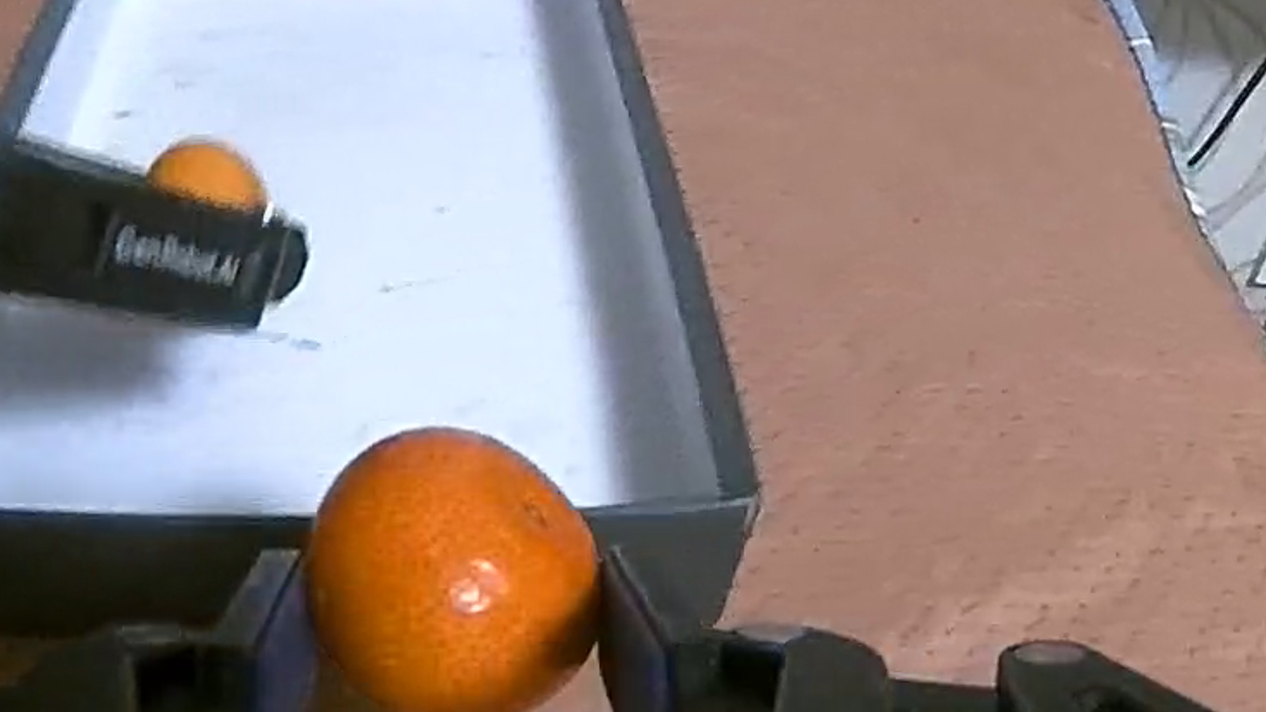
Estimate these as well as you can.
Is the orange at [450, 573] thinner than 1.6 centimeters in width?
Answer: nope
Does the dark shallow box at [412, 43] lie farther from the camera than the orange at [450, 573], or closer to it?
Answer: farther
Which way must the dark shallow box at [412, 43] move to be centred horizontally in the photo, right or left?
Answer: right
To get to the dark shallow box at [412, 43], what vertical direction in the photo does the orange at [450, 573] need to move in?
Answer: up
